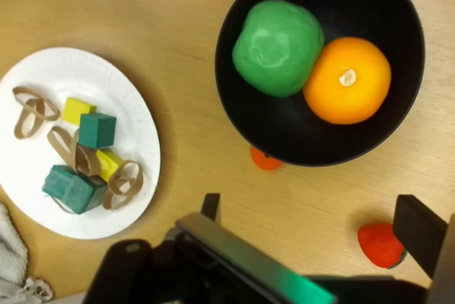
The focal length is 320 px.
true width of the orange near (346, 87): 0.066 m
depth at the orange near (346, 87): 0.270 m
